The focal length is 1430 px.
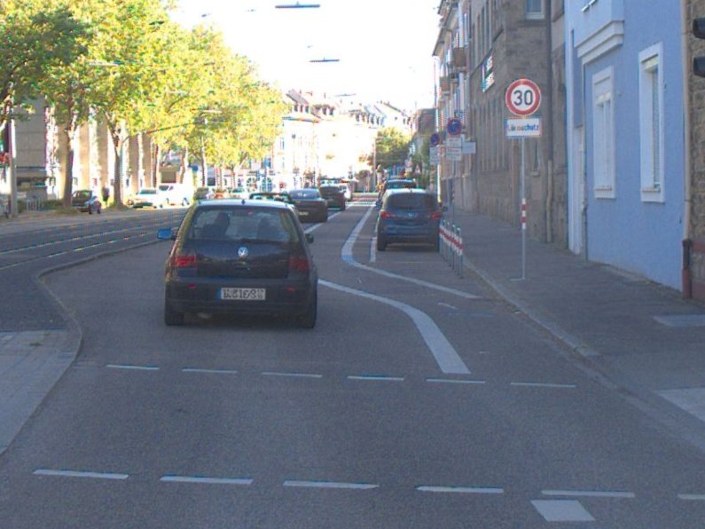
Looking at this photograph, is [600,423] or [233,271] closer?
[600,423]

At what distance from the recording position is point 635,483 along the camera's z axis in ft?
26.0

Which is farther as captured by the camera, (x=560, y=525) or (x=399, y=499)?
(x=399, y=499)

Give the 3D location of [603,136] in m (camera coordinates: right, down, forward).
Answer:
(4.84, -2.35, 27.55)

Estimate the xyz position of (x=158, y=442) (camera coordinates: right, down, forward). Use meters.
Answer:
(-1.21, 1.06, 9.02)

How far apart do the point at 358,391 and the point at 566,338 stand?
4.59m

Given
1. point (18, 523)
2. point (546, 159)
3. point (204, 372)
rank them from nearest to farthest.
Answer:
1. point (18, 523)
2. point (204, 372)
3. point (546, 159)

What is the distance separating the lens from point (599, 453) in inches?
348

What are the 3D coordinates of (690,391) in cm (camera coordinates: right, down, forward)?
(269, 96, 1149)

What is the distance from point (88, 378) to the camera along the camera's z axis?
11.7m

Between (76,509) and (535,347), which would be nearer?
(76,509)

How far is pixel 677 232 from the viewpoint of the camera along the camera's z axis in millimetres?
20566

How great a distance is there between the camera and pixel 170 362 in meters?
12.9

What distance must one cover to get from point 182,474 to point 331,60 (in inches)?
2776

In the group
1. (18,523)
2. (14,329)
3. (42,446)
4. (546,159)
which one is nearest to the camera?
(18,523)

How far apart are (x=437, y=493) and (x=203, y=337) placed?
300 inches

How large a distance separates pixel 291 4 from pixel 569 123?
2212 centimetres

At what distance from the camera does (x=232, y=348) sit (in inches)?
556

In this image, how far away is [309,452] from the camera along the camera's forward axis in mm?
8742

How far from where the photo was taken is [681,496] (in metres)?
7.61

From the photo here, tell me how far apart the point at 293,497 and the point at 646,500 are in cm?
182

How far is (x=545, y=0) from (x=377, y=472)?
2967 centimetres

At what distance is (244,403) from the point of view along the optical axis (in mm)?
10724
